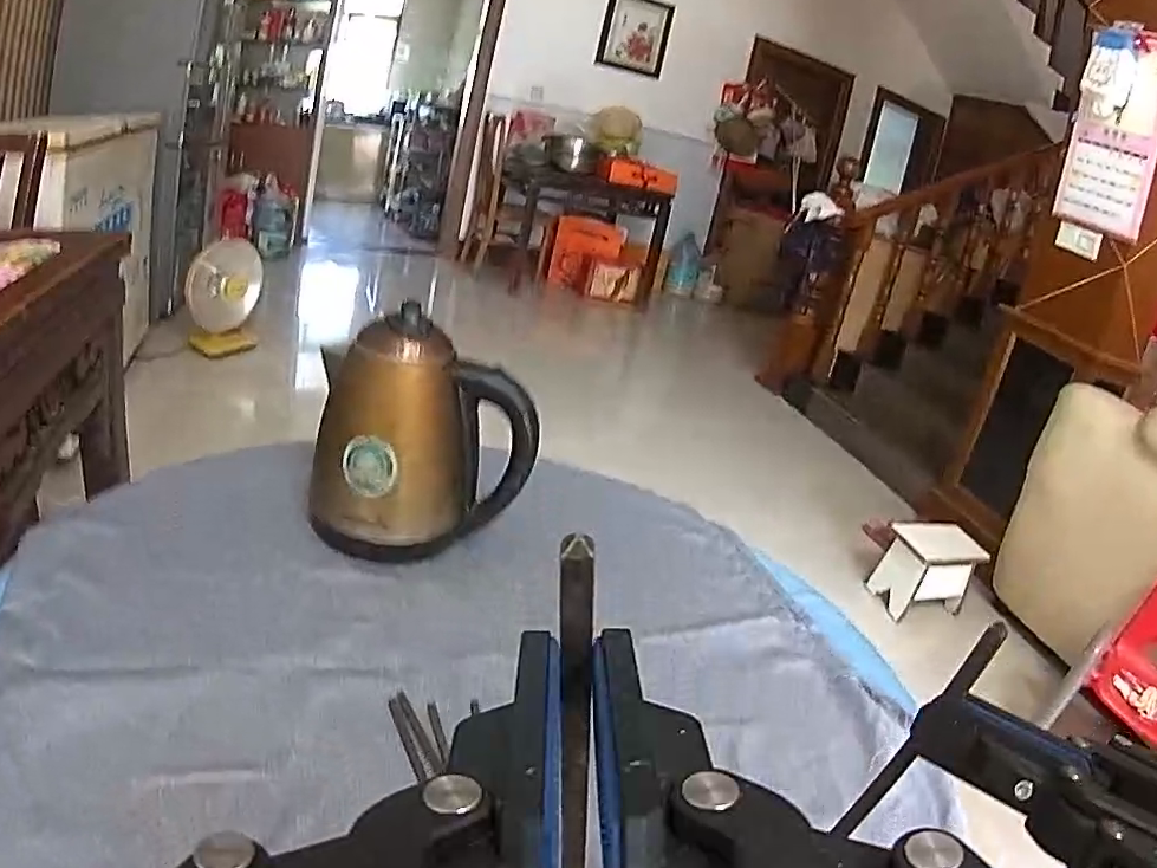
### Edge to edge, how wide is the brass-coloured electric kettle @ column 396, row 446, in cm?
Side to side, the width of the brass-coloured electric kettle @ column 396, row 446 is about 20.3 cm.

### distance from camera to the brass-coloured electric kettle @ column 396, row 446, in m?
The brass-coloured electric kettle @ column 396, row 446 has a depth from the camera of 0.635 m.

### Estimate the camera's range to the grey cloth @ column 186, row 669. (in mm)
The grey cloth @ column 186, row 669 sits 492 mm from the camera.

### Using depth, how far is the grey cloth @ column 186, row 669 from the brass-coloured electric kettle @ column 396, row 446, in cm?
Going straight from the grey cloth @ column 186, row 669 to the brass-coloured electric kettle @ column 396, row 446 covers 26.8 cm.

